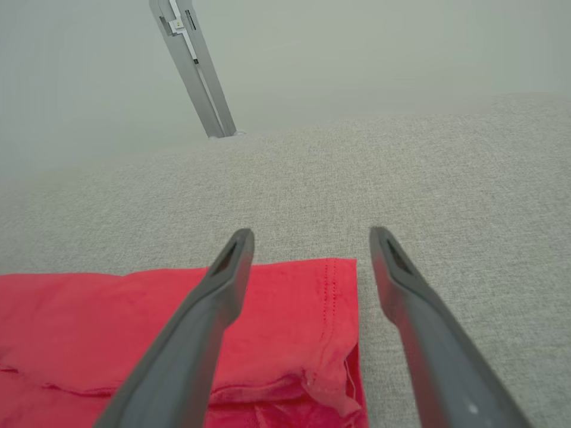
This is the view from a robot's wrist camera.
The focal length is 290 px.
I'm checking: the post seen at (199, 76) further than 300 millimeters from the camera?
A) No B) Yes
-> B) Yes
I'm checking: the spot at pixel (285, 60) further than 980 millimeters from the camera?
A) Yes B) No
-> B) No
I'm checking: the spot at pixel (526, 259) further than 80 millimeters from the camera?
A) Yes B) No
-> A) Yes
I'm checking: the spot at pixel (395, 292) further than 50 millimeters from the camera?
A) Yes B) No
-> A) Yes
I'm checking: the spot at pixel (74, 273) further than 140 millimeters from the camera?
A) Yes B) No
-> A) Yes
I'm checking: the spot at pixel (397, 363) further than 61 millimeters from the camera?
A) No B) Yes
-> B) Yes
